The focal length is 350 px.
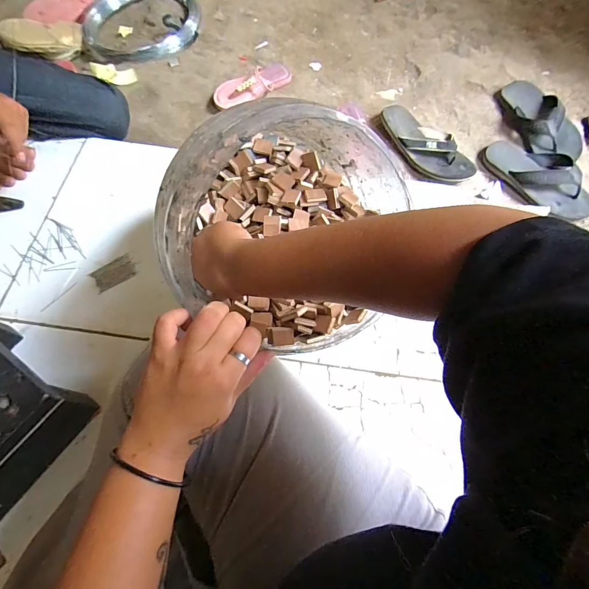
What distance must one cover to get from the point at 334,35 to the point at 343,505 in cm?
118.3

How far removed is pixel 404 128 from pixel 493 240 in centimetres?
77.5

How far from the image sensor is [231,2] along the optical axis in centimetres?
108.9

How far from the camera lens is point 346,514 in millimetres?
322

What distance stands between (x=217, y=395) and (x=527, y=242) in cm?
21.7

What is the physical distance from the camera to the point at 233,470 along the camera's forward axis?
1.067 feet

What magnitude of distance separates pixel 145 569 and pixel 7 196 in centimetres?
69.2

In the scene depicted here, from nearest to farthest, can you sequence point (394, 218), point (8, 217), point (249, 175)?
1. point (394, 218)
2. point (249, 175)
3. point (8, 217)

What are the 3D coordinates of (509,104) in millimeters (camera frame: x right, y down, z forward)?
(532, -471, 863)

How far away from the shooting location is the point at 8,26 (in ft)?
3.03

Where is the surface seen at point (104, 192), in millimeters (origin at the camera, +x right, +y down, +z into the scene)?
(-368, -197, 674)

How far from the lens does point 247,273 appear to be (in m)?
0.29

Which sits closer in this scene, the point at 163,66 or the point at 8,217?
the point at 8,217

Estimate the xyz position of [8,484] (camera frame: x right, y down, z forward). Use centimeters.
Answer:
(-36.6, 24.3, 44.7)

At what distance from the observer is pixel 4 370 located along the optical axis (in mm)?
398

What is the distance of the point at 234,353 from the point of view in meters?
0.26

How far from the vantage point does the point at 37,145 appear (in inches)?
27.23

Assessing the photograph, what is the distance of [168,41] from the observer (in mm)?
1005

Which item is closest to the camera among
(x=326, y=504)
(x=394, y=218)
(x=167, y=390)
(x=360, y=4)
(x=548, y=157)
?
(x=394, y=218)

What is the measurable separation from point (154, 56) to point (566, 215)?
1154 mm

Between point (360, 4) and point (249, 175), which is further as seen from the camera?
point (360, 4)

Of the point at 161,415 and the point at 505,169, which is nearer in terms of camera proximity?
the point at 161,415

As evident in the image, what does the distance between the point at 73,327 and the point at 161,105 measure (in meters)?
0.62
